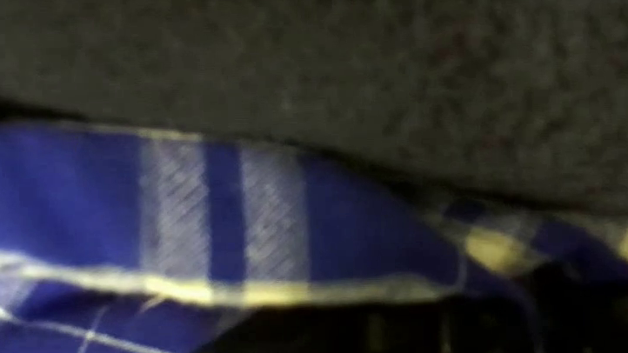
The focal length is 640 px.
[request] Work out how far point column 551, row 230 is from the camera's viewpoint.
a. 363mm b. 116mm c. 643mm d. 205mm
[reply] b.
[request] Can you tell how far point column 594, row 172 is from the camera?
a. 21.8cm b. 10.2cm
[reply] b.
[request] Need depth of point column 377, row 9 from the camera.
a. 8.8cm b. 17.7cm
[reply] a.
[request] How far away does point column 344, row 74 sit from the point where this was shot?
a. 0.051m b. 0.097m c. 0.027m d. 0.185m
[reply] b.
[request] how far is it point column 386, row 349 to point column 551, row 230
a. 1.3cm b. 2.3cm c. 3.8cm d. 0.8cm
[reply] c.
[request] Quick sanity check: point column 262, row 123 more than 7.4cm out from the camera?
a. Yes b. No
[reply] a.
